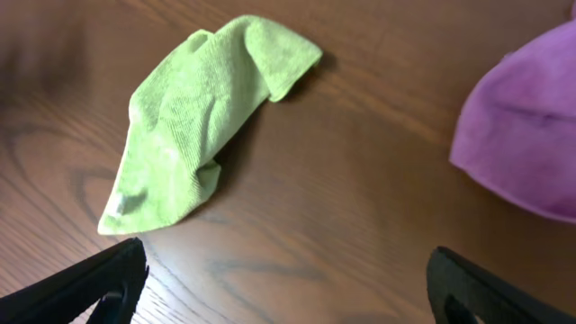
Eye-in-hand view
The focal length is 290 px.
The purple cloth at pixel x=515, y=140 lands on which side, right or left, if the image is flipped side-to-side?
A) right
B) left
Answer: B
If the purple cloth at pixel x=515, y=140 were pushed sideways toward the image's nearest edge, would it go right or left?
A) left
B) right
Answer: B
